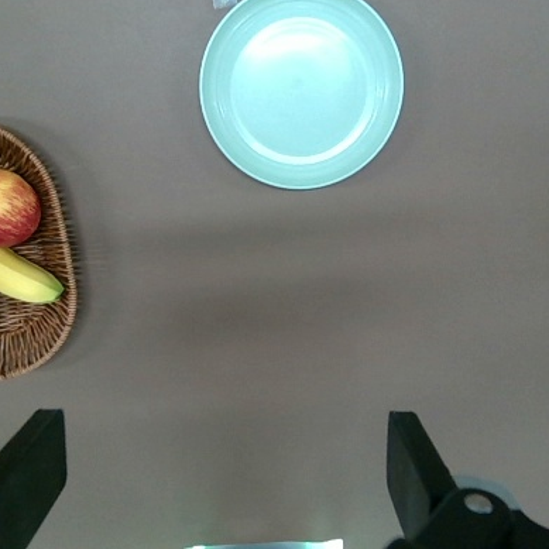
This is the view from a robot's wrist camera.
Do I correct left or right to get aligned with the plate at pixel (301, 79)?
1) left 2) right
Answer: 2)
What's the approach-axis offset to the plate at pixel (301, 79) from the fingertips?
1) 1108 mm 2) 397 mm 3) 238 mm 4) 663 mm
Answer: 2)
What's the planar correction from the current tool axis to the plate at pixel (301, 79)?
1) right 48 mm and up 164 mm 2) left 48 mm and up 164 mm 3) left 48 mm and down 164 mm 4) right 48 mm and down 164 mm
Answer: 1)
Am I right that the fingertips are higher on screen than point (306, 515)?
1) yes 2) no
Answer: 1)
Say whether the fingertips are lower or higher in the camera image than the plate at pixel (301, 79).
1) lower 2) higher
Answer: 1)
